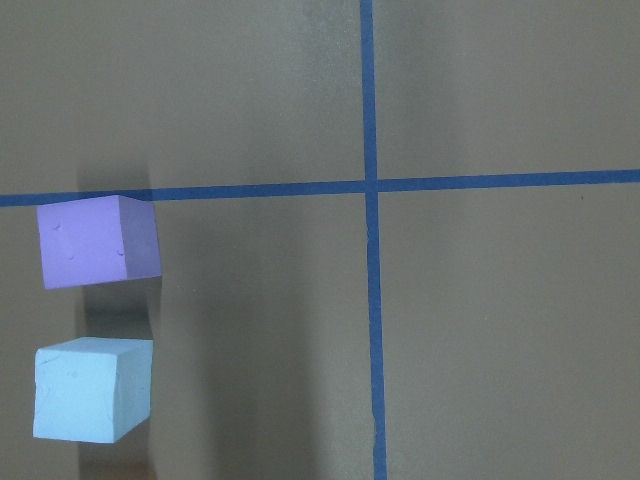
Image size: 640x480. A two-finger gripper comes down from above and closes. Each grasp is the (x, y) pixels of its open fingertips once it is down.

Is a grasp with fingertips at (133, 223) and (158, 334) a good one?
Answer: No

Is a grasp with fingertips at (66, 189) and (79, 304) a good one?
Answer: Yes

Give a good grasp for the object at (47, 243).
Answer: [[100, 296], [107, 190]]

